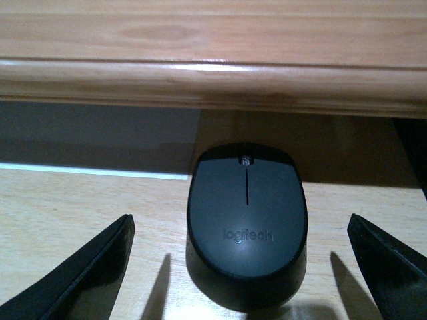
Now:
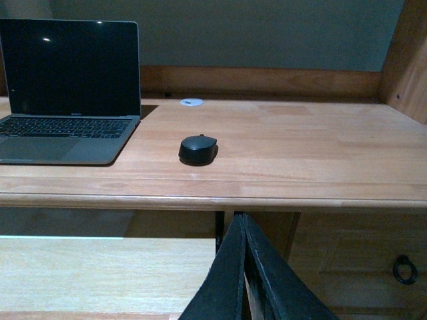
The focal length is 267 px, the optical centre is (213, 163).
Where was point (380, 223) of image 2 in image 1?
out of view
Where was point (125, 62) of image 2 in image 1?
out of view
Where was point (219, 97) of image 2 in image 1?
out of view
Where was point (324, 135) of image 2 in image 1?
out of view
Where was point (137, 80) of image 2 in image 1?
out of view
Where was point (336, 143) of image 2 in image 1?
out of view
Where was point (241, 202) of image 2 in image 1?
out of view
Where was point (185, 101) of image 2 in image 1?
out of view
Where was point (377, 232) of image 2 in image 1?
out of view
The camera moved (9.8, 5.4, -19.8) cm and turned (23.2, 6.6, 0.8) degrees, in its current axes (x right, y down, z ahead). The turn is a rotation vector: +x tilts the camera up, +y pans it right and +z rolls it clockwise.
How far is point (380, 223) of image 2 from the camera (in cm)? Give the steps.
Match in image 1: out of view, so can't triangulate
Depth by eye: about 39.5 cm
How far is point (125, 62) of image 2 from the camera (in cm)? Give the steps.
Match in image 1: out of view, so can't triangulate
Depth by eye: about 57.0 cm
